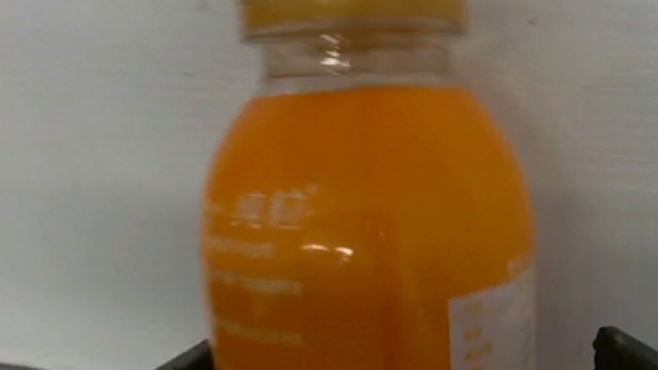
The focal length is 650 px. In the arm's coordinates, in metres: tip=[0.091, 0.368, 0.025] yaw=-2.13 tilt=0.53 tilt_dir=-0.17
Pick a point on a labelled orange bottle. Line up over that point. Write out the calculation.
Labelled orange bottle: at (370, 229)
Where the gripper would land: (419, 334)
Gap right in the image ≈ 0.003 m
Gap up in the image ≈ 0.042 m
Image right, in the arm's axes = (cos(yaw), sin(yaw)) = (cos(-2.13), sin(-2.13)) = (-0.531, -0.848)
Image up, in the arm's axes = (-sin(yaw), cos(yaw)) = (0.848, -0.531)
Move = gap right × image right + gap up × image up = 0.003 × (-0.531, -0.848) + 0.042 × (0.848, -0.531) = (0.034, -0.025) m
Goal = tip + move = (0.091, 0.368) + (0.034, -0.025) = (0.125, 0.343) m
Length of the move = √(0.034² + (-0.025)²) = 0.042 m
Lined up to begin with (within 0.02 m)? 0.042 ≥ 0.02, so no
